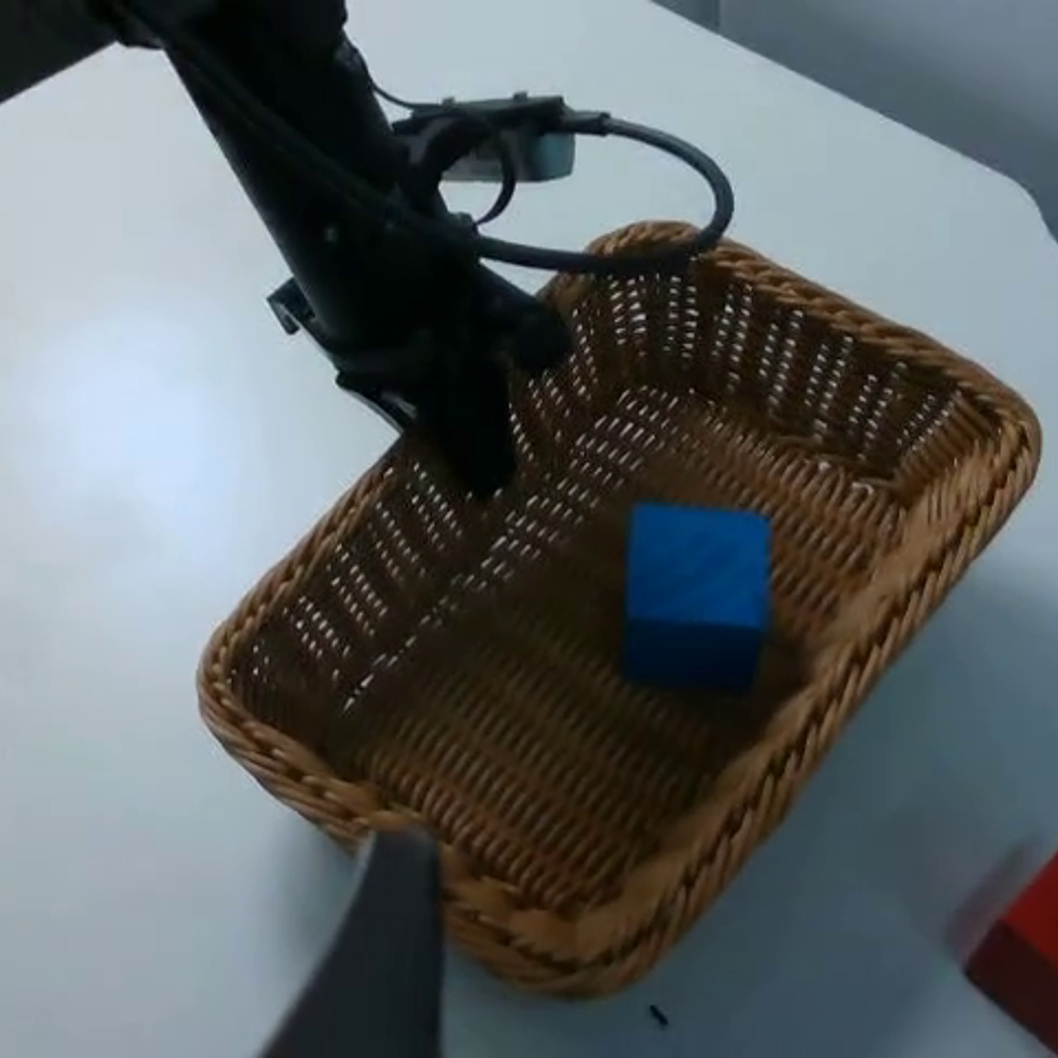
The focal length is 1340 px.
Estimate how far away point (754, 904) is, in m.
0.49
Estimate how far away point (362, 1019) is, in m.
0.08
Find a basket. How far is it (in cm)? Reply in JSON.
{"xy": [415, 671], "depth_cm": 55.3}
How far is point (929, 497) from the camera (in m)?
0.54
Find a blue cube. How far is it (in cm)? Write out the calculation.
Pixel: (699, 560)
Edges: (693, 689), (701, 507)
Span in the image = √((701 − 693)² + (689 − 507)²) = 182 px
True span ≈ 7.1 cm
Depth = focal length × true span / span in the image = 1340 × 7.1 / 182 = 52.3 cm
